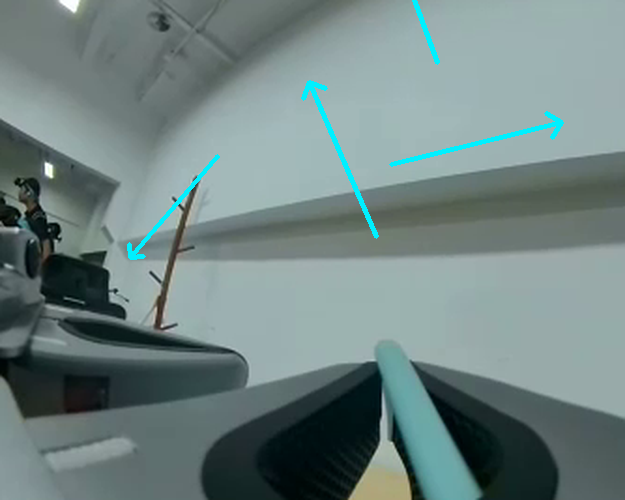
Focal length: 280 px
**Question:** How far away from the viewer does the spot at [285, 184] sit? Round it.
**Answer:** 101cm

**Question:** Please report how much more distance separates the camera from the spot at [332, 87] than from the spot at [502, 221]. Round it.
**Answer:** 45cm

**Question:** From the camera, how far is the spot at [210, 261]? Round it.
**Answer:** 156cm

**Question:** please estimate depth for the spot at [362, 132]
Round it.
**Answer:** 83cm

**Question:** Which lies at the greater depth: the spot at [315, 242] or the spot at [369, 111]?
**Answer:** the spot at [315, 242]

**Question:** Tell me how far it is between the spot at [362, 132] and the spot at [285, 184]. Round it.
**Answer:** 34cm

